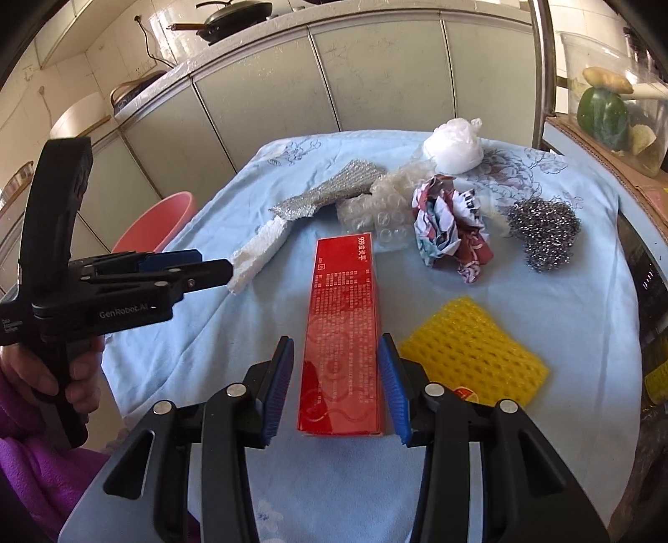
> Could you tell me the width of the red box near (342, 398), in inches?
About 1.6 in, judging by the image.
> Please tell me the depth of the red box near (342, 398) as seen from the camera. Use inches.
It's roughly 4.5 in from the lens.
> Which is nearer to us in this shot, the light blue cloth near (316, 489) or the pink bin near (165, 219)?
Closer: the light blue cloth
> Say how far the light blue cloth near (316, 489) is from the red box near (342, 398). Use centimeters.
~5.9 cm
